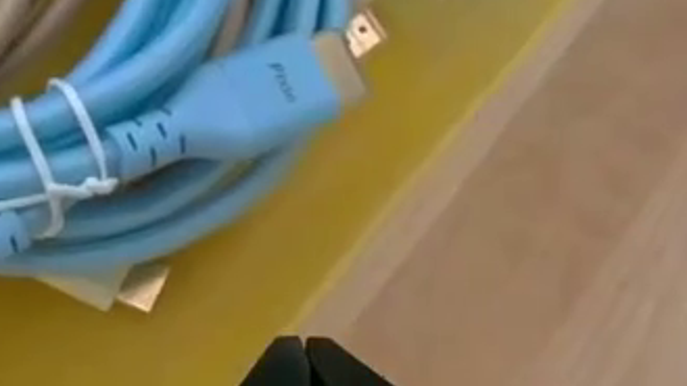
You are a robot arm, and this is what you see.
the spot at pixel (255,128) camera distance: 0.119 m
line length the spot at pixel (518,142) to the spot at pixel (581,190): 0.023 m
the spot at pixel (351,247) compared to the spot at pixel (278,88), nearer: The spot at pixel (278,88)
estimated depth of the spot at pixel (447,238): 0.194 m
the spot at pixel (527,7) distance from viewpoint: 0.225 m
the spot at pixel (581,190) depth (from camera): 0.212 m
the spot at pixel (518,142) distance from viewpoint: 0.210 m
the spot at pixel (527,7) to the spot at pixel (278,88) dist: 0.128 m
